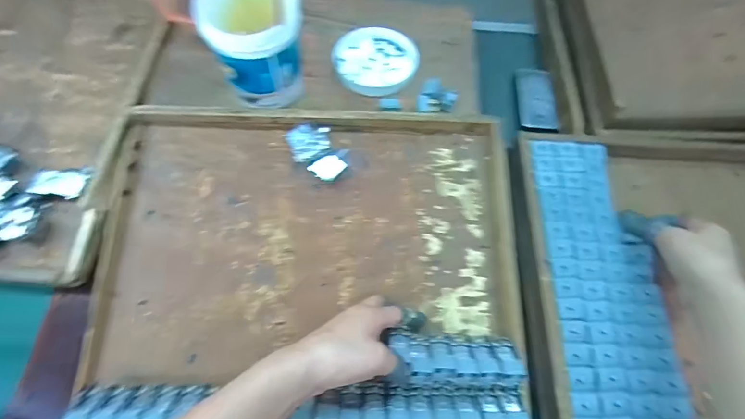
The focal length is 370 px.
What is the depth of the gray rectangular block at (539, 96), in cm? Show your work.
Edges: (533, 69), (540, 131)
Real size ≈ 10.3 cm
Apparent size = sqrt((540 - 533)^2 + (131 - 69)^2) = 62 px
Depth = focal length * real size / apparent size = 370 * 10.3 / 62 = 61.5 cm
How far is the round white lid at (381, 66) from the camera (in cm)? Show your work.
Edges: (331, 59), (420, 59)
Real size ≈ 14.0 cm
Apparent size = 420 - 331 = 89 px
Depth = focal length * real size / apparent size = 370 * 14.0 / 89 = 58.2 cm
